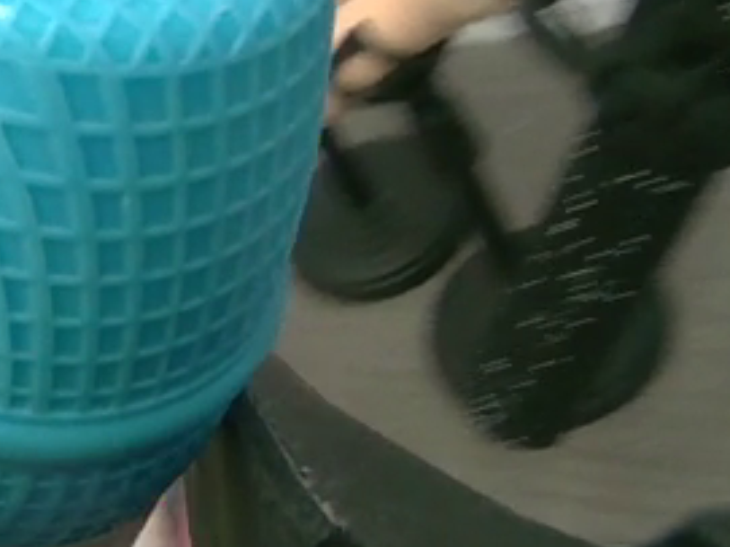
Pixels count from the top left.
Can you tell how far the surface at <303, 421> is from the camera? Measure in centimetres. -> 10.5 cm
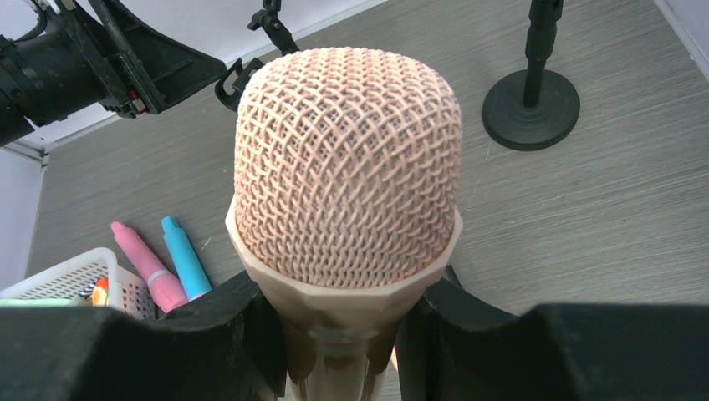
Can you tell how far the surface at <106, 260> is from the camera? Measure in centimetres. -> 48.6 cm
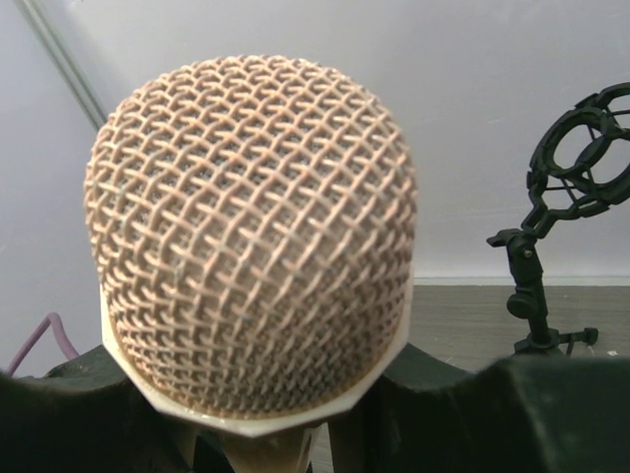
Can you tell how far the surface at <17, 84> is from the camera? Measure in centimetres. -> 70.5 cm
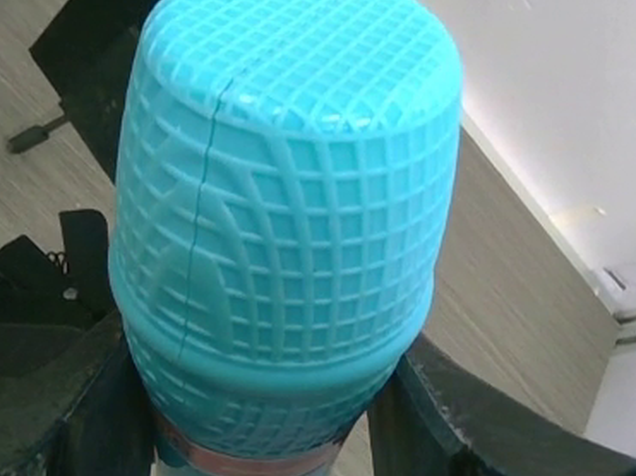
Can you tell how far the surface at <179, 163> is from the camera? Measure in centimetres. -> 8.4 cm
